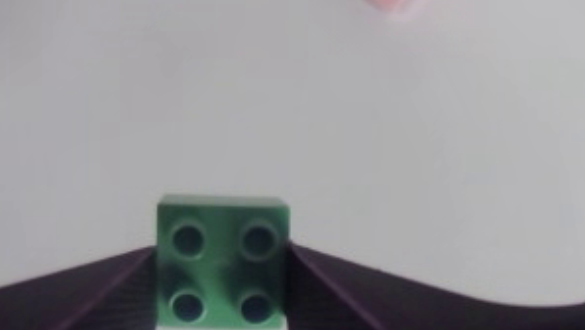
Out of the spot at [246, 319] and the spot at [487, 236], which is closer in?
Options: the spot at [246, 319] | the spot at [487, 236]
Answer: the spot at [246, 319]
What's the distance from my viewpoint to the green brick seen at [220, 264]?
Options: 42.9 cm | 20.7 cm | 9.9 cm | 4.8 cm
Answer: 9.9 cm
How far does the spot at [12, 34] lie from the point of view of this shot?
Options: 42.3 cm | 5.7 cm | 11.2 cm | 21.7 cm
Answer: 21.7 cm
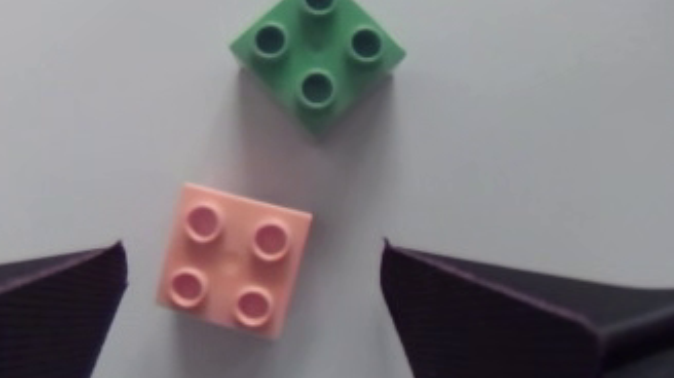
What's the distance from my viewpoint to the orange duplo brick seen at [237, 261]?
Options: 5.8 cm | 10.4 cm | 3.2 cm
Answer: 10.4 cm
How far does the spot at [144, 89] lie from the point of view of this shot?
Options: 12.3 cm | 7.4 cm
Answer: 12.3 cm
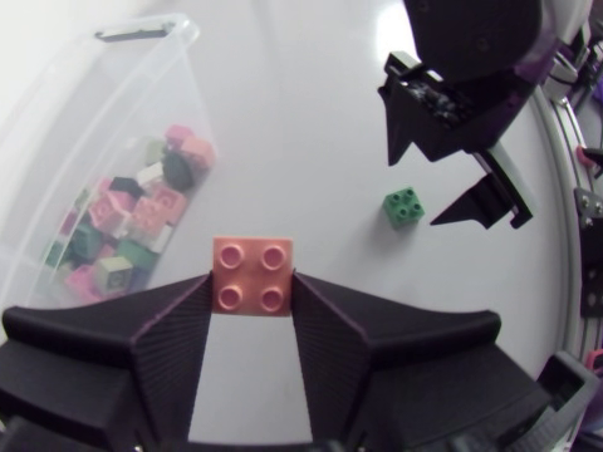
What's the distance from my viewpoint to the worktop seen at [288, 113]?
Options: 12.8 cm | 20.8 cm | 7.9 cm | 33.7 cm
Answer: 33.7 cm
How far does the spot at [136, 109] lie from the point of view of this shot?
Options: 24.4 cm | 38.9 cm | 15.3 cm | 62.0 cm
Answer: 15.3 cm
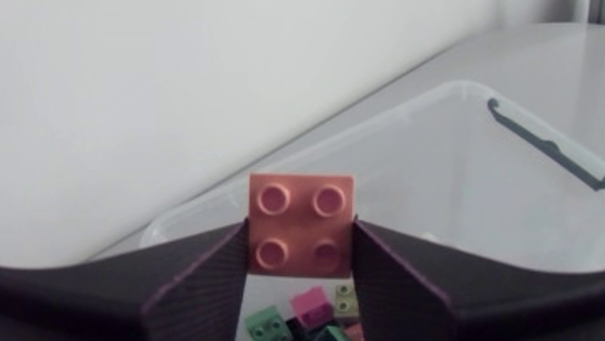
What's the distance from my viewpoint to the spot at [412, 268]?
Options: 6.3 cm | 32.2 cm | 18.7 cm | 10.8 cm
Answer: 6.3 cm
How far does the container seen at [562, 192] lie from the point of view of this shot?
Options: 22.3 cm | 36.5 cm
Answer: 22.3 cm
